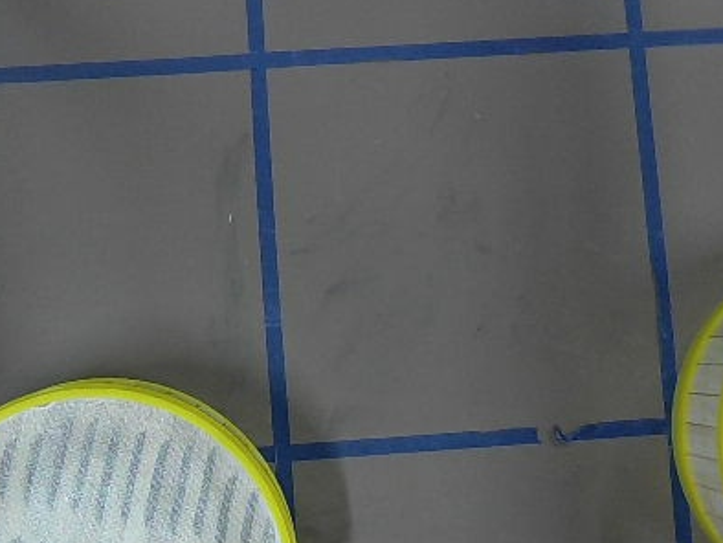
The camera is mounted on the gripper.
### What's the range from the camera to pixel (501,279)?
The camera is 525 millimetres from pixel (501,279).

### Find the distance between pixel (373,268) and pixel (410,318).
Around 37 millimetres.

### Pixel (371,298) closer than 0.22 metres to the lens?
No.

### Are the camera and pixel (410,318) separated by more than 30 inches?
No.

